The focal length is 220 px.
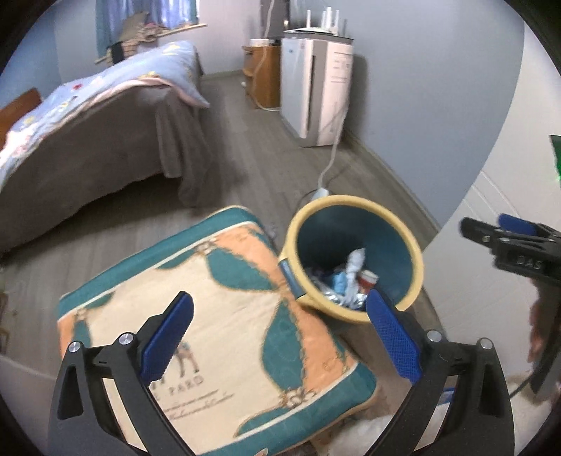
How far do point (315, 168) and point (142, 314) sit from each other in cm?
86.7

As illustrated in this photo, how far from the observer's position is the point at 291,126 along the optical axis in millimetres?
1112

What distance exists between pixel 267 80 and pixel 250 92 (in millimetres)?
233

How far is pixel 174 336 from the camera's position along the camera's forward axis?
0.268 feet

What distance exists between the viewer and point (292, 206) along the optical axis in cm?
79.2

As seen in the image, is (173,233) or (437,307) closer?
(437,307)

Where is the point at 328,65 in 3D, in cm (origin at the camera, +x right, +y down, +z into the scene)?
(21.0, -73.2, 72.5)

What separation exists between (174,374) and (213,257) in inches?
8.63

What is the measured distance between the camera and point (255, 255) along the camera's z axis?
1.243ft

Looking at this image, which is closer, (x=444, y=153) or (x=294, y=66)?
(x=444, y=153)

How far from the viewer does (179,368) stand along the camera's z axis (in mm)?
257

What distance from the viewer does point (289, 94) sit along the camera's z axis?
1.007 meters

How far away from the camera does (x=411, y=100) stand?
22.95 inches

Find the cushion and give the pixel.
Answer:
(196,302)

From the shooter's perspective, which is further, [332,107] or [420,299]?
[332,107]

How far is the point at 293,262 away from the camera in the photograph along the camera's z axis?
0.326 metres

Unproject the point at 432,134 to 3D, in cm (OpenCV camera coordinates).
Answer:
(52.9, -33.6, 55.8)

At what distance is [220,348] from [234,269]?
138mm
